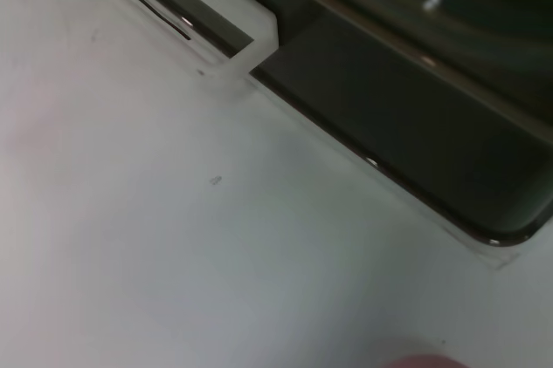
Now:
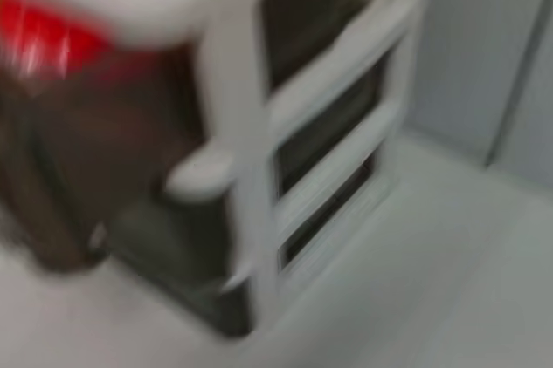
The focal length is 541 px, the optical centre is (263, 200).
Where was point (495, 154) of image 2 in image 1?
out of view
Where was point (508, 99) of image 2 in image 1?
out of view
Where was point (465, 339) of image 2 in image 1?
out of view
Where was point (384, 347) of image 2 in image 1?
out of view
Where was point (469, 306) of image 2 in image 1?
out of view
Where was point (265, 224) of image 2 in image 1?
out of view
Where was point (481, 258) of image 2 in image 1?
out of view
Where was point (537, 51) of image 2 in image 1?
out of view
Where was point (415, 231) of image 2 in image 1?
out of view
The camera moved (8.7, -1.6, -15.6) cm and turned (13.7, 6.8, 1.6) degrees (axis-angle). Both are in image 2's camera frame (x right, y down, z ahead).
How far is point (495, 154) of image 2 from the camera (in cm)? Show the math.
Same point in image 1: out of view, so can't triangulate
Depth by eye ≈ 48.1 cm
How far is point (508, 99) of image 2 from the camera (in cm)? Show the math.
Same point in image 1: out of view, so can't triangulate
Depth by eye ≈ 45.6 cm
